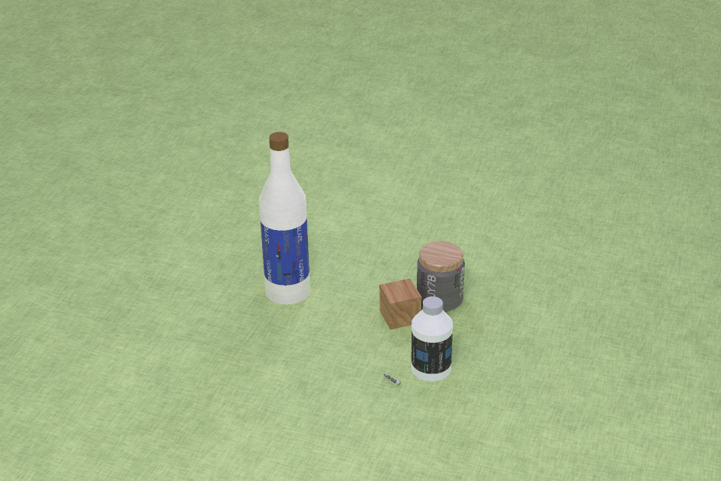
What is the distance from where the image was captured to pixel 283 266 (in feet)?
6.730

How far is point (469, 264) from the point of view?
2181 millimetres

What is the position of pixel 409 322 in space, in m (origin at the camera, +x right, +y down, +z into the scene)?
(0.080, 0.134, 2.042)

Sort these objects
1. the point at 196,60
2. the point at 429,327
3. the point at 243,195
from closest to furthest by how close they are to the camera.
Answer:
the point at 429,327 < the point at 243,195 < the point at 196,60

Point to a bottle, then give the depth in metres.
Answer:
[432, 341], 1.887 metres

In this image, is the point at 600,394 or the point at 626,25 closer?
the point at 600,394

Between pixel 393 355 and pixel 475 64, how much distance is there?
102.9 centimetres

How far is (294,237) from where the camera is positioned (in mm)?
2023

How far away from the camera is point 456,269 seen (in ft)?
6.669

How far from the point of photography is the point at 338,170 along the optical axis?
2.446 m

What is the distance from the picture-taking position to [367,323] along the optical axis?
6.730 feet

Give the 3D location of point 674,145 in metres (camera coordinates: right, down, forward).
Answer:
(0.627, -0.190, 2.505)

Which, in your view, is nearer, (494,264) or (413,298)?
(413,298)

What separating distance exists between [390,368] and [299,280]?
0.233 meters

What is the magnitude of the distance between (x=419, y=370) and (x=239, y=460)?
12.47 inches

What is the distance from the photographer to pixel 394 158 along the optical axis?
2.478m

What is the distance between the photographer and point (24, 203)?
2365mm

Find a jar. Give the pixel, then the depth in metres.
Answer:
(441, 273), 2.025 metres

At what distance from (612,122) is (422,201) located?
495mm
